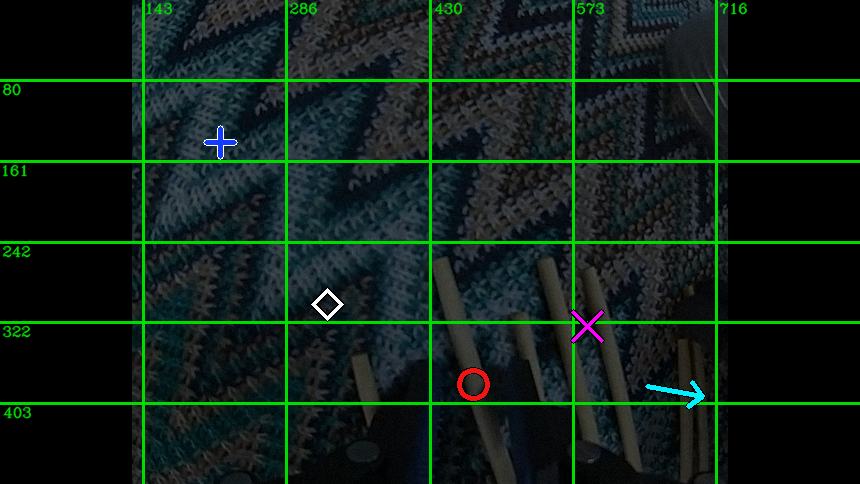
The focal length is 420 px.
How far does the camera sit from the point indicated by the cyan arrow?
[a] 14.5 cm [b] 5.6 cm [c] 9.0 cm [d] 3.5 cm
[a]
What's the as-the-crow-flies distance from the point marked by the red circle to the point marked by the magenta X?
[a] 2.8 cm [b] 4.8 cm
[b]
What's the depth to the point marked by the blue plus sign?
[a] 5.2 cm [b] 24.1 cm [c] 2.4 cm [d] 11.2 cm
[d]
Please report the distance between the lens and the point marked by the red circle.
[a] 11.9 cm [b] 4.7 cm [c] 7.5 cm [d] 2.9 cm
[a]
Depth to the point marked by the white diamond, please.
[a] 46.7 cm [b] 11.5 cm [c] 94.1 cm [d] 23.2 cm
[b]
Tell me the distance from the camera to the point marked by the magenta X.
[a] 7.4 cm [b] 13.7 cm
[b]
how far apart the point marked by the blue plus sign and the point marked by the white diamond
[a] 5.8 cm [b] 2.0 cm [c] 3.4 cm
[a]
